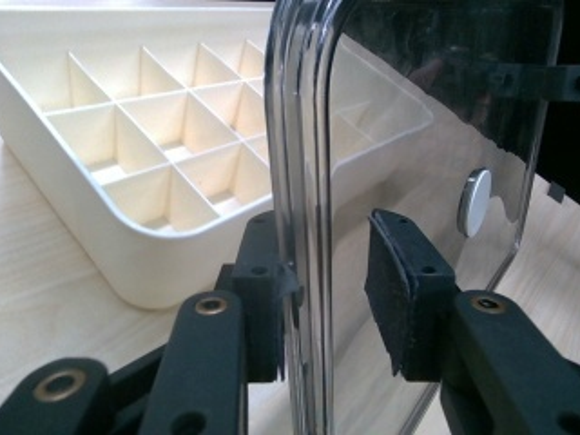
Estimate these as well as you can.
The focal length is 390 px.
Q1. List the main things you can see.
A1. Gripper fingers, clear plastic object, cream divided container, pale wood-look surface

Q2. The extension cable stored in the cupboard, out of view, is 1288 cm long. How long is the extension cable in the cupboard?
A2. 1288 cm

Q3. Which is the more distant of point (4, 229) and point (566, 229)?
A3. point (566, 229)

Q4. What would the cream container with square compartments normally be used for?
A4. Sorting and storing small items

Q5. Relative to the camera, is point (285, 408) farther off than point (82, 151)? Reply YES or NO.
A5. NO.

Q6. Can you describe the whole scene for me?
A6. A dark two-fingered gripper reaches in from the bottom of the photo, with its fingers on either side of the edge of a clear plastic object. Behind it, a cream container divided into square compartments rests on a pale, wood-look surface. The clear object has a small, round, silvery disc on it.

Q7. Can you see whether the tray located at (24, 100) or point (443, 310) is farther from the camera?
A7. tray located at (24, 100)

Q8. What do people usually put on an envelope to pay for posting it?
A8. A postage stamp

